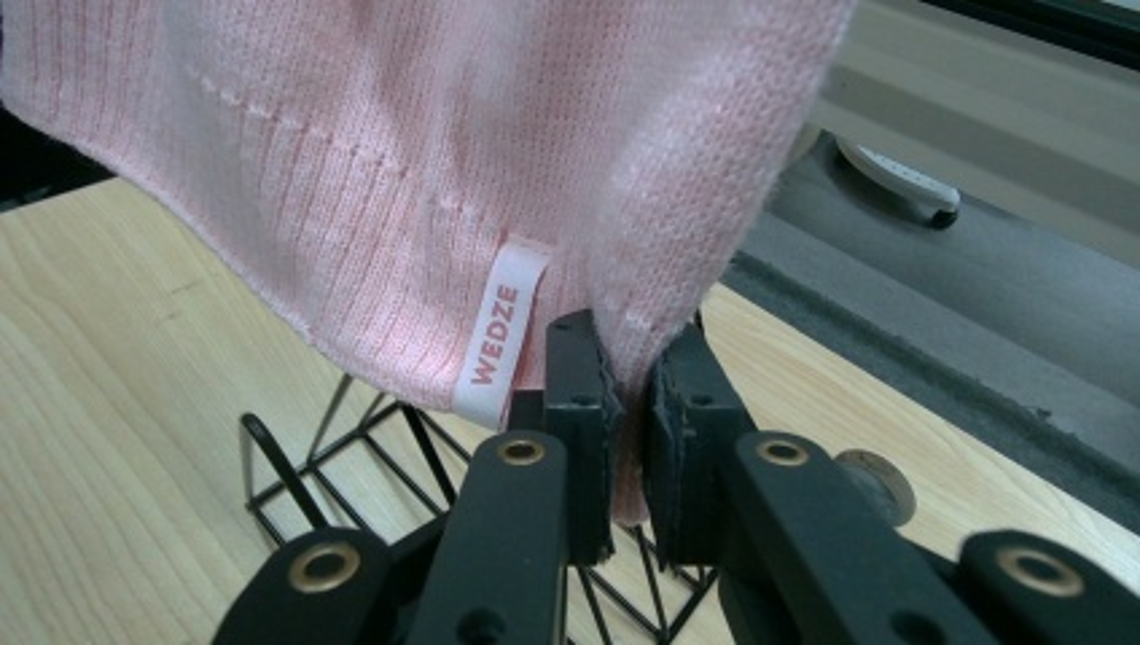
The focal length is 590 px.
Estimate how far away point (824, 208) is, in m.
1.61
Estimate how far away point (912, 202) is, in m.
1.68
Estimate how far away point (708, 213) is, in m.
0.08
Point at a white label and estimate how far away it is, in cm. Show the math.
Pixel: (498, 331)
Edge pixels: (475, 421), (525, 239)
Span in the image = √((525 - 475)² + (421 - 239)²) = 189 px
True span ≈ 4.2 cm
Depth = focal length · true span / span in the image = 590 · 4.2 / 189 = 13.1 cm
